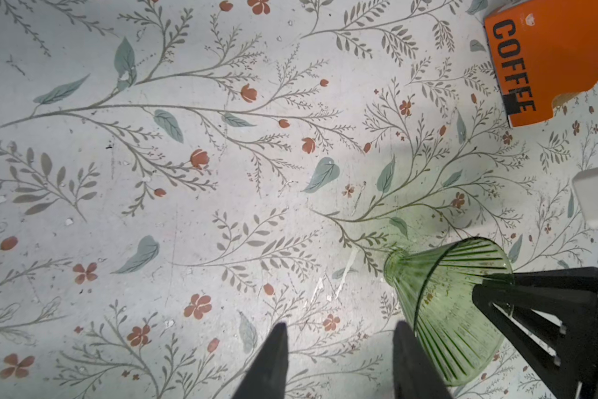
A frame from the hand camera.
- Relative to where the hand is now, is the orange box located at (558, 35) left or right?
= right
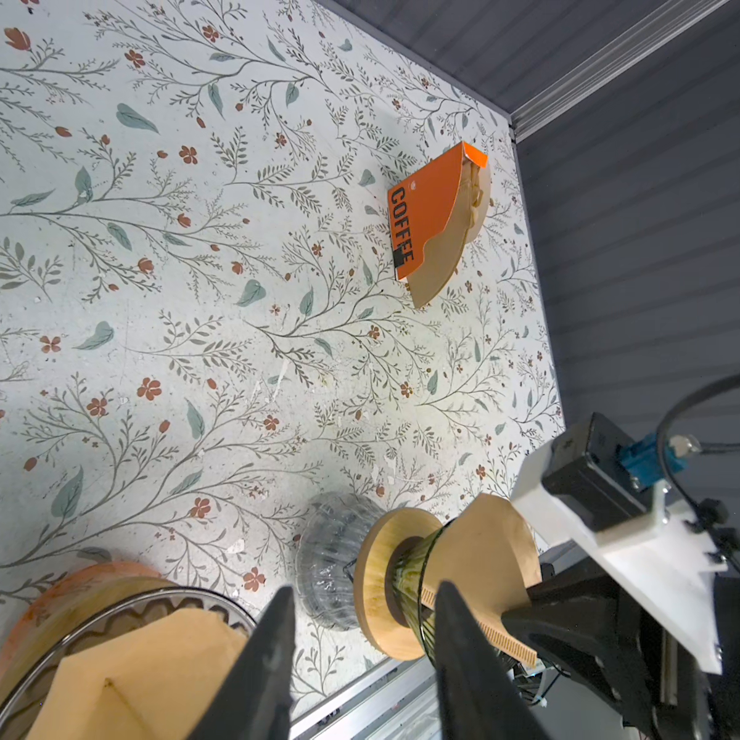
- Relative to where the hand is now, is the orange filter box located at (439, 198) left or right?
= right
